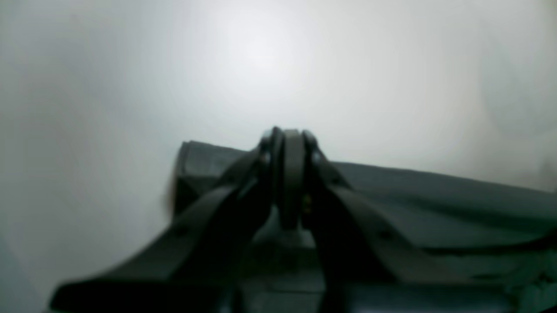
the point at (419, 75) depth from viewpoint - 26 centimeters.
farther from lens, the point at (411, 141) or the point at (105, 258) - The point at (411, 141).
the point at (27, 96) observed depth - 15 centimeters.
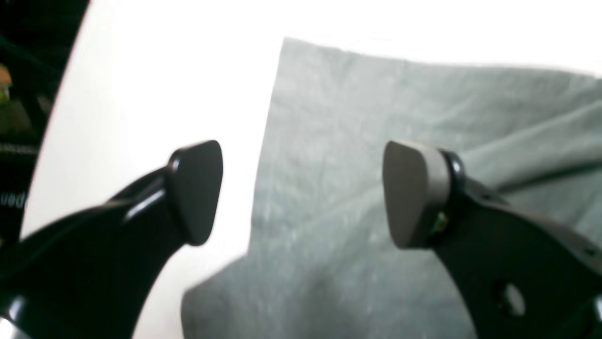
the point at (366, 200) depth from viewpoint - 25 centimeters.
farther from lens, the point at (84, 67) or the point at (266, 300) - The point at (84, 67).
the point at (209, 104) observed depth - 28 centimeters.
